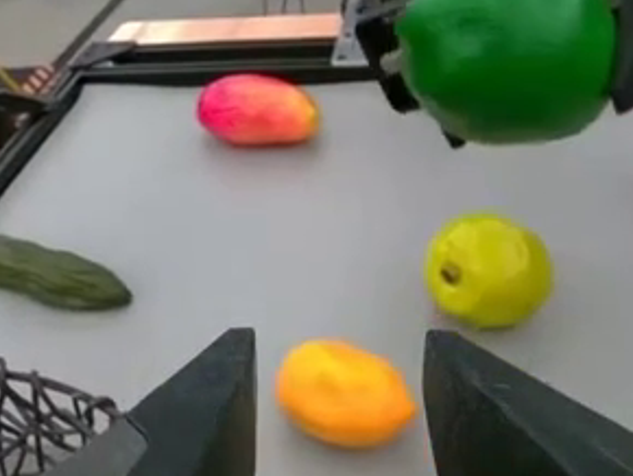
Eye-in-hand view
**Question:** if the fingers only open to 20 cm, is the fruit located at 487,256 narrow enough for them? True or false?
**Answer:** True.

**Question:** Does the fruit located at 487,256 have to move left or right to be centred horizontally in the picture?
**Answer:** Left.

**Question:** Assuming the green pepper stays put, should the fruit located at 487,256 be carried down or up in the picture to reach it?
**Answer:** Up.

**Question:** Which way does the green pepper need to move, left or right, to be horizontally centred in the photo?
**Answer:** Left.

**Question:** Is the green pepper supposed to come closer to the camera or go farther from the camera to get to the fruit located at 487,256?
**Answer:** Farther.

